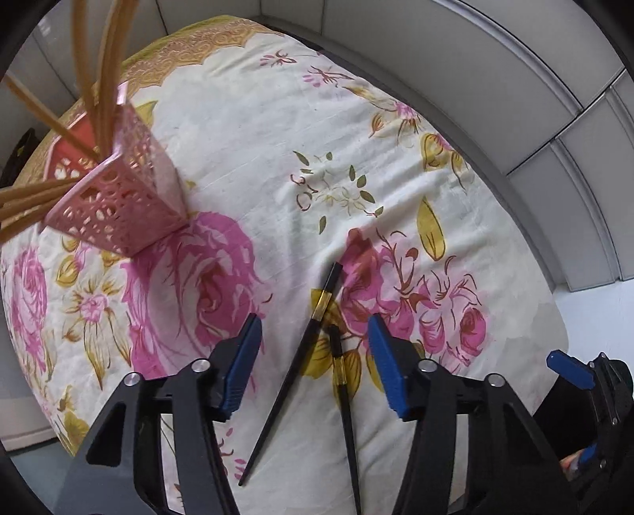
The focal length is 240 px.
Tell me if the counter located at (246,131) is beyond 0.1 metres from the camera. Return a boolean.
True
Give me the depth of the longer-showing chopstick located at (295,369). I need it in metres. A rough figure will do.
The depth is 0.15 metres.
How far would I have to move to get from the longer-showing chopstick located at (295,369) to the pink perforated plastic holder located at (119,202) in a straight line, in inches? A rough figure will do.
6 inches or so.
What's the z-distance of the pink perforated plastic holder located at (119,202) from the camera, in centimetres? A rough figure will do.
Its depth is about 10 centimetres.
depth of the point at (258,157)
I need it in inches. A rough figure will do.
Its depth is about 7 inches.
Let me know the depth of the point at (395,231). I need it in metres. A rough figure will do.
I'd estimate 0.18 metres.
